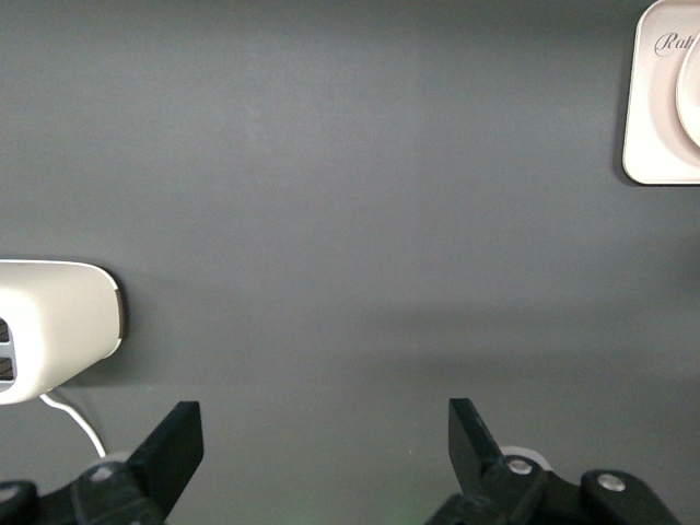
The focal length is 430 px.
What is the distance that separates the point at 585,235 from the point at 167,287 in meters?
0.573

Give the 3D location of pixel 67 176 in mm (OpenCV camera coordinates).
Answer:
(-381, -121, 559)

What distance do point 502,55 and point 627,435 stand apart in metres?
0.561

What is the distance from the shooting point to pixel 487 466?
0.113 meters

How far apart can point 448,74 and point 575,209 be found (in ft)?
0.798

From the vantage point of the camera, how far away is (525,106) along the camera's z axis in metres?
0.540

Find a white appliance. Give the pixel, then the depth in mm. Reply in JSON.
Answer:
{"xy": [54, 329], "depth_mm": 446}

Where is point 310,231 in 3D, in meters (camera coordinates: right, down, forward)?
(-0.058, -0.048, 0.569)

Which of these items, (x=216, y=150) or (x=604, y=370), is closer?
(x=216, y=150)

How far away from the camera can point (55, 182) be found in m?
0.560

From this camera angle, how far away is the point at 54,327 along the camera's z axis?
0.446 m

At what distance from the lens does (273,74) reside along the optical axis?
1.760ft

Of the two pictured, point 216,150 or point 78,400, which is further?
point 78,400

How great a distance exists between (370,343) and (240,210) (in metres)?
0.254

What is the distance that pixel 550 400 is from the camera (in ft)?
1.984

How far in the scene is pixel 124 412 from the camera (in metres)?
0.613

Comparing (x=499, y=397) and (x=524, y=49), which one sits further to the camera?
(x=499, y=397)

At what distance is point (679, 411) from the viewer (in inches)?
23.82
